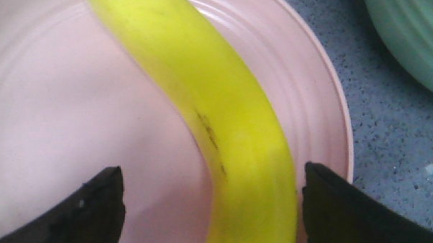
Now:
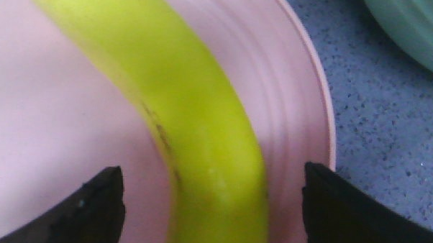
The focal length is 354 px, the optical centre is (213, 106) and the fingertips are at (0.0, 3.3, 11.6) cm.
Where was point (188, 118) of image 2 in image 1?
[234, 121]
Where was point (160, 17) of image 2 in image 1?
[210, 39]
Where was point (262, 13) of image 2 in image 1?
[289, 38]
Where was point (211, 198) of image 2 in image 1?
[251, 192]
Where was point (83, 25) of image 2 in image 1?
[148, 43]
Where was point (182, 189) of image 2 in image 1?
[227, 182]
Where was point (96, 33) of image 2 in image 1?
[159, 50]
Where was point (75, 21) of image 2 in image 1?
[141, 40]
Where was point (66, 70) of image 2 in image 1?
[125, 80]
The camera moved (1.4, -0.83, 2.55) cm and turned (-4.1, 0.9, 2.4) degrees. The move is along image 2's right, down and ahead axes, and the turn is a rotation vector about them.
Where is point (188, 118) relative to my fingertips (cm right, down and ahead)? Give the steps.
Match in image 1: (234, 121)
Lens distortion: small
Corrected for the turn = (234, 121) rotated by (4.1, -0.9, -2.4) degrees = (228, 95)
Shift in x = 228 - 188 = 40 px
Pixels from centre = 228 - 213 = 15 px
Depth = (focal length × move right - pixels from centre × move ahead) / shift = (354 × 1.4 - 15 × 2.55) / 40 = (495.6 - 38.25) / 40 = 457.35 / 40 = 11.4 cm
Right of the camera = (x - centre x) × depth / focal length = (188 - 213) × 11.4 / 354 = -0.8 cm
Down from the camera = (y - centre y) × depth / focal length = (118 - 106) × 11.4 / 354 = 0.4 cm
From the fingertips = (right, down, depth) - fingertips = (-0.8, 0.4, 11.4) - (0.0, 3.3, 11.6) = (-0.8, -2.9, -0.2) cm
Between the fingers? no
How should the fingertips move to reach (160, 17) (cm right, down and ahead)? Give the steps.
Match in image 1: (210, 39)
Lens distortion: small
Corrected for the turn = (210, 39) rotated by (4.1, -0.9, -2.4) degrees = (201, 13)
Shift in x = 201 - 160 = 41 px
Pixels from centre = 201 - 213 = -12 px
Depth = (focal length × move right - pixels from centre × move ahead) / shift = (354 × 1.4 - (-12) × 2.55) / 41 = (495.6 - (-30.6)) / 41 = 526.2 / 41 = 12.8 cm
Right of the camera = (x - centre x) × depth / focal length = (160 - 213) × 12.8 / 354 = -1.9 cm
Down from the camera = (y - centre y) × depth / focal length = (17 - 106) × 12.8 / 354 = -3.2 cm
From the fingertips = (right, down, depth) - fingertips = (-1.9, -3.2, 12.8) - (0.0, 3.3, 11.6) = (-1.9, -6.5, 1.2) cm
Between the fingers? no
